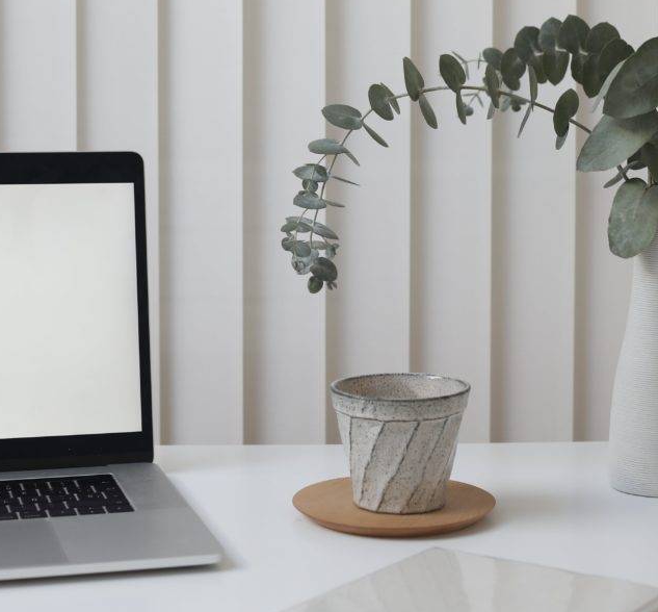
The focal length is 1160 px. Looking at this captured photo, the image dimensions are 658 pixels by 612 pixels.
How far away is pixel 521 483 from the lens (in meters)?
0.97

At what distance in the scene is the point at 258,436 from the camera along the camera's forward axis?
1.43m

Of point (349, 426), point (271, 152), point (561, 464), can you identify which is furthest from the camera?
point (271, 152)

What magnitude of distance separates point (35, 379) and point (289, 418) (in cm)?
50

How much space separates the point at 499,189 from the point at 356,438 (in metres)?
0.64

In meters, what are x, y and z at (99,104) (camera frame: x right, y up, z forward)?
(-0.27, 0.24, 1.35)

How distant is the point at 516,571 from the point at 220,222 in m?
0.76

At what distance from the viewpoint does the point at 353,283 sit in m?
1.40

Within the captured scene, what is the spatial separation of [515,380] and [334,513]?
65 centimetres

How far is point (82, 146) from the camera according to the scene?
4.43 ft

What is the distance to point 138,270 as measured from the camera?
39.1 inches

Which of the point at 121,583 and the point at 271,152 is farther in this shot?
the point at 271,152

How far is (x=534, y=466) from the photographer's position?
1.03 m

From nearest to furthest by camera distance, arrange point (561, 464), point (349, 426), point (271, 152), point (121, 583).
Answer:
point (121, 583) < point (349, 426) < point (561, 464) < point (271, 152)

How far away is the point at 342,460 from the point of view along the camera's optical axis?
1055 mm

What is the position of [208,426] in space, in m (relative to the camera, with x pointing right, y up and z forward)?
(-0.15, -0.15, 1.41)

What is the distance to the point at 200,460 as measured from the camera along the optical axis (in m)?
1.05

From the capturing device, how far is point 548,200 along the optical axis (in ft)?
4.62

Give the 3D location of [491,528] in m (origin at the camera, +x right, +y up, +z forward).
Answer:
(0.12, -0.16, 0.84)

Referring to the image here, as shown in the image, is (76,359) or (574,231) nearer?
(76,359)

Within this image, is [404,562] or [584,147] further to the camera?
[584,147]

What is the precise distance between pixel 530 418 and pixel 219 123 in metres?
0.53

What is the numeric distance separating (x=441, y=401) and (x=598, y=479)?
0.77 ft
